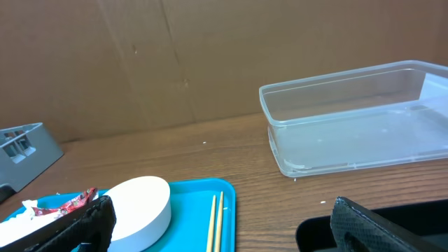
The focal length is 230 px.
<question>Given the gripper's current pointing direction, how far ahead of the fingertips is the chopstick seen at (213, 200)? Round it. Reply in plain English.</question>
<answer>Around 20 cm to go.</answer>
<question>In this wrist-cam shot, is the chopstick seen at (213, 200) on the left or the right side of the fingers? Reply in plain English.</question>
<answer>I'm going with left.</answer>
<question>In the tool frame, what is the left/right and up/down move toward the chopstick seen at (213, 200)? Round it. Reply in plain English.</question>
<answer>The gripper should go 1 cm to the left and 18 cm down.</answer>
